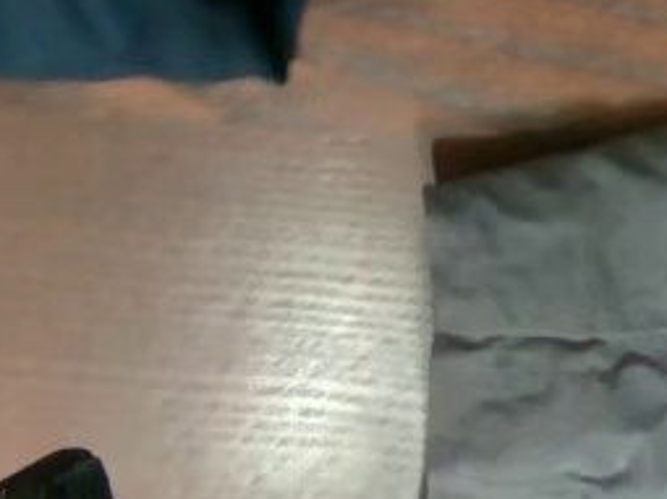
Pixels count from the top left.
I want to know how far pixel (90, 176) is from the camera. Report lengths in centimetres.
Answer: 23.1 centimetres.
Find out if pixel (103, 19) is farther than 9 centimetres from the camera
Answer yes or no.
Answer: Yes.
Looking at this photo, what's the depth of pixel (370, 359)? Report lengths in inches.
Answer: It's 9.2 inches away.
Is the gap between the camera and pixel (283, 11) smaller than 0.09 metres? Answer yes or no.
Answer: No.
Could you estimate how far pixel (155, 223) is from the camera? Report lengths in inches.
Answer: The depth is 9.1 inches.
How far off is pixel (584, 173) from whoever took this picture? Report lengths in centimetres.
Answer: Somewhere near 21.2 centimetres.
